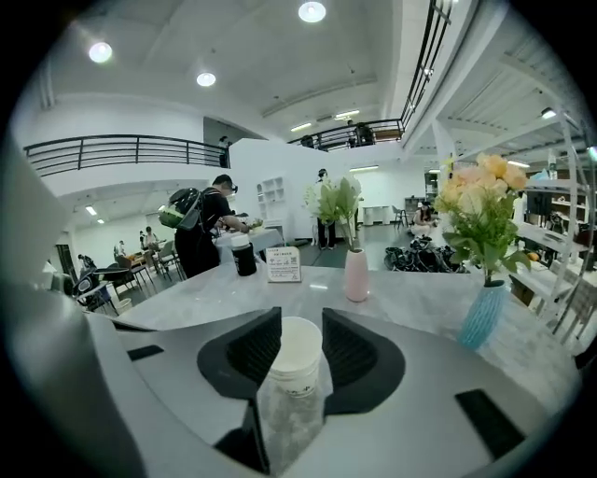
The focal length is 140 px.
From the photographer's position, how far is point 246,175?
398.3 cm

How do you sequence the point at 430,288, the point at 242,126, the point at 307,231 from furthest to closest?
the point at 242,126 > the point at 307,231 > the point at 430,288

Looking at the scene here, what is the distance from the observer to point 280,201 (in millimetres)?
3727

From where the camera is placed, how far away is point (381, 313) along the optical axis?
0.265 metres

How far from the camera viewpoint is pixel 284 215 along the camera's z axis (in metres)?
3.780

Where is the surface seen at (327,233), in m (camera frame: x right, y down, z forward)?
(0.580, -0.173, 3.136)

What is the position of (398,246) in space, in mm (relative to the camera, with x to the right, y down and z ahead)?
(2049, 94, 2650)

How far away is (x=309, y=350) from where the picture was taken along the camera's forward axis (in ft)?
0.428

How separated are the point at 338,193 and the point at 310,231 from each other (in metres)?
3.399

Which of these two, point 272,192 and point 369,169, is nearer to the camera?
point 272,192

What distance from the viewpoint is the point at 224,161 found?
4227mm

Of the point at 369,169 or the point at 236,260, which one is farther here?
the point at 369,169

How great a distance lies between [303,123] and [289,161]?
3.431m

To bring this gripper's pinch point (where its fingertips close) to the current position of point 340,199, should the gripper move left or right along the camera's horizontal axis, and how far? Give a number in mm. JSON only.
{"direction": "right", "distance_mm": 84}

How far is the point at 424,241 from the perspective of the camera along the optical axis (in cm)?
216.7

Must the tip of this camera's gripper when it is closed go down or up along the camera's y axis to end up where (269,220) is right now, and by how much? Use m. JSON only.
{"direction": "up", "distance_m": 0.618}

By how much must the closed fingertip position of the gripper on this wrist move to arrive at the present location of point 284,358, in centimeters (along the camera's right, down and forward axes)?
(-1.2, 7.1, 1.6)

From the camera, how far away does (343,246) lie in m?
3.100

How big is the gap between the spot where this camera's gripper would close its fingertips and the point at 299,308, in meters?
0.247

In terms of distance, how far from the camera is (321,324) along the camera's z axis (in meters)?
0.269

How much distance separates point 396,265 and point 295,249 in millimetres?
1907

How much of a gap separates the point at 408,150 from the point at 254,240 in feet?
15.569

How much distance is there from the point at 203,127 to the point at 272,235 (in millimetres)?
5114

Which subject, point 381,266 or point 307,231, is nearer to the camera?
point 381,266

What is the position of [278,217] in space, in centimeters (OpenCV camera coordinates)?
(-66.1, -68.2, 385.7)

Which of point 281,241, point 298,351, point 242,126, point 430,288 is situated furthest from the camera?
point 242,126

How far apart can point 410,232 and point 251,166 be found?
5.040 meters
